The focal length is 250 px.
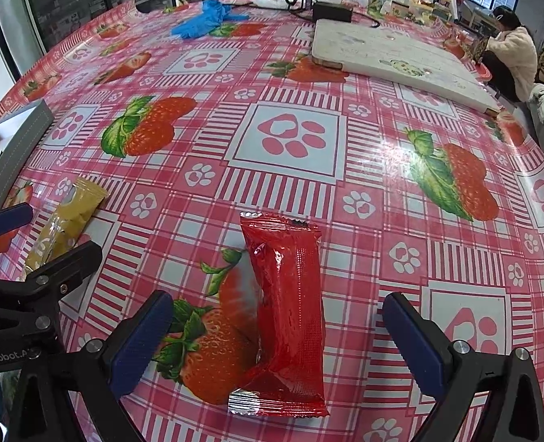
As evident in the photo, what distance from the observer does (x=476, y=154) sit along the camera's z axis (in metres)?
0.16

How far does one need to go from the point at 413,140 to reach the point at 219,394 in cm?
20.5

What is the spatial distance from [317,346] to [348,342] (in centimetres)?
2.0

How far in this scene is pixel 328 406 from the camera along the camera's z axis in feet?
0.28

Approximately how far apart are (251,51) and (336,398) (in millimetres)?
322

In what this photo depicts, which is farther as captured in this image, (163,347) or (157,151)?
(157,151)

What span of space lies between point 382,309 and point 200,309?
8.7cm

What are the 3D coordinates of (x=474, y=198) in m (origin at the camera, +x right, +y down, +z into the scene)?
(0.146, -0.016, 0.136)

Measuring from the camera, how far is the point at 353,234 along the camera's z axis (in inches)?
5.00

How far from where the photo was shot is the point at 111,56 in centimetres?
29.6

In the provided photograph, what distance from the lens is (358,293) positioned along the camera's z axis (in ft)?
0.37

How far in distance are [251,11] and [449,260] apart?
1.667 feet

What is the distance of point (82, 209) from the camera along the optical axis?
0.419 feet

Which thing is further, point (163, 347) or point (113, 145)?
point (113, 145)

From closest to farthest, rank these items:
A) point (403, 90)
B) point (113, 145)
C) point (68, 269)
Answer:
1. point (68, 269)
2. point (113, 145)
3. point (403, 90)

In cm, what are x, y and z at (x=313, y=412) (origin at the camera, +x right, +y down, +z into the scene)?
(1.6, 7.5, 7.5)

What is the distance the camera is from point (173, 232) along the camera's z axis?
129 mm

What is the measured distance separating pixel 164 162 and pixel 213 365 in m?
0.13

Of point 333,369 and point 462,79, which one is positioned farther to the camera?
point 462,79

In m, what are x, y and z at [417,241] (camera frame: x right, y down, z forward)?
(0.082, 0.012, 0.123)

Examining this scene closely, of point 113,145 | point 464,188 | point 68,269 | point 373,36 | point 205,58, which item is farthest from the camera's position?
point 373,36

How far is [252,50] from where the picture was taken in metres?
0.24

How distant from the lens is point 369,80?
210 mm
